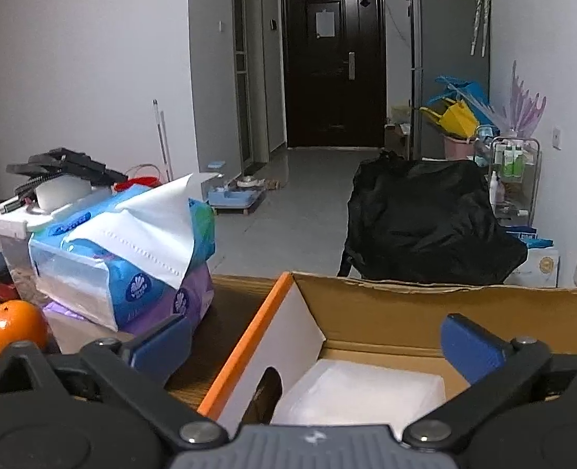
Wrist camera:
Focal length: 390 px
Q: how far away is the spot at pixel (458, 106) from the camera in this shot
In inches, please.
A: 83.5 inches
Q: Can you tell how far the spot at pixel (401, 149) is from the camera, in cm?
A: 352.4 centimetres
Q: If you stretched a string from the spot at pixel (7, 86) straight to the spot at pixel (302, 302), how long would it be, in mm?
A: 3648 millimetres
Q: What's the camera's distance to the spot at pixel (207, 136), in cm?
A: 268.8 centimetres
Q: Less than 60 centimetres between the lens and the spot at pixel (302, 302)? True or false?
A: true
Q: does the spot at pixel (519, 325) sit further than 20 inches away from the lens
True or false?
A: false
